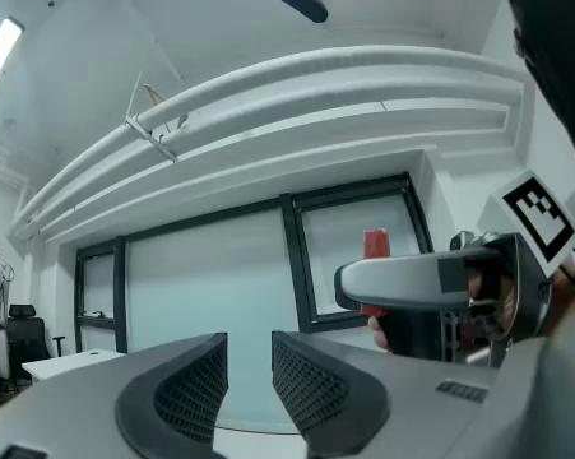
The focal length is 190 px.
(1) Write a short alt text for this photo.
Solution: A wide-angle view past two dark gripper fingers shows a white room with dark-framed windows, ceiling pipes and a handheld device at the right.
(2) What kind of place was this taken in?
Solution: Indoors, in a white-walled room like an office or lab
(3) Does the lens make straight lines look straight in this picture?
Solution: No, the wide-angle lens bends them, so the pipes and window frames look curved.
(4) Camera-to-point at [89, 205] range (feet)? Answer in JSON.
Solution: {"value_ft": 4.0}
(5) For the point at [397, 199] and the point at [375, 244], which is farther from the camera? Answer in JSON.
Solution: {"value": "point at [397, 199]"}
